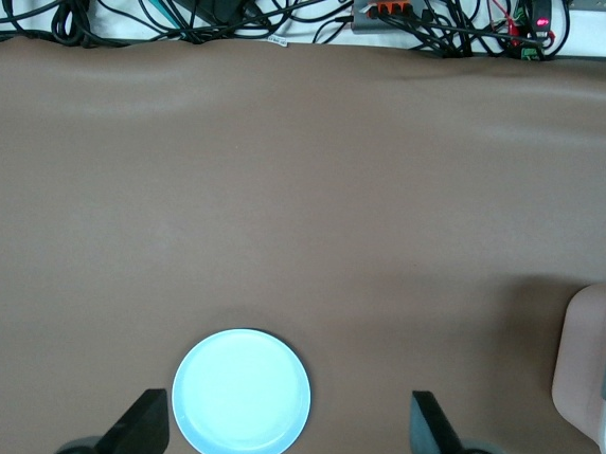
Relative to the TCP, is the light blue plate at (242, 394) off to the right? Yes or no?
no
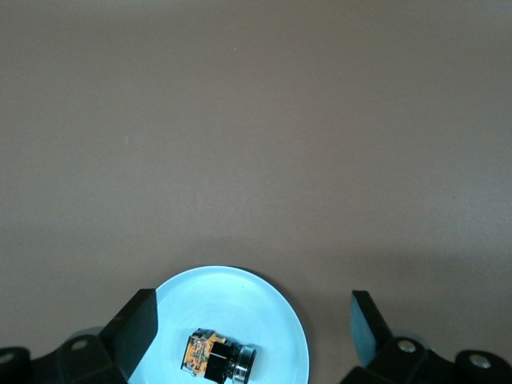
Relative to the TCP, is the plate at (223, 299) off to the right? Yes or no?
no
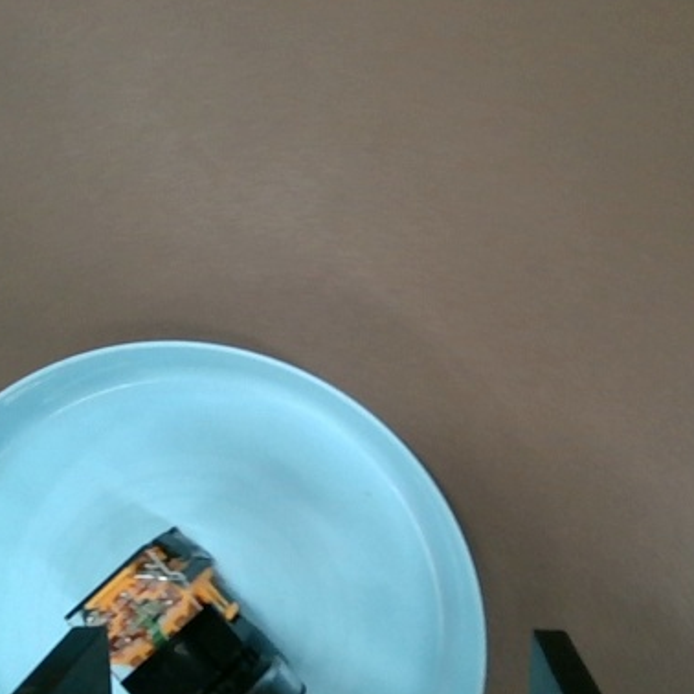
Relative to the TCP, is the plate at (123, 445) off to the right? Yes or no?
no
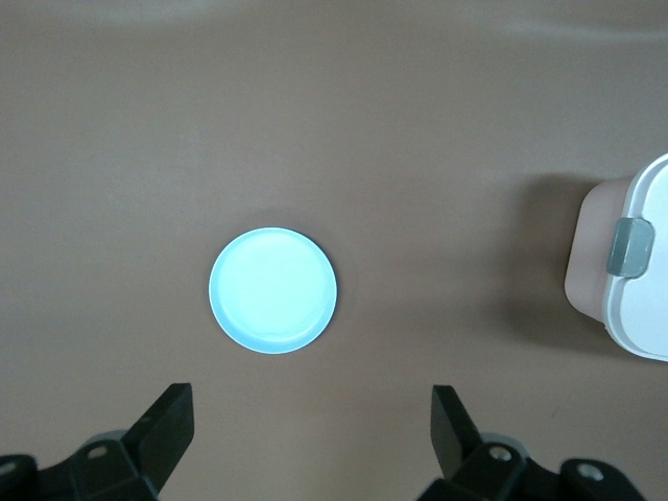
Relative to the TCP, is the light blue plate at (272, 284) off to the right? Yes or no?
no
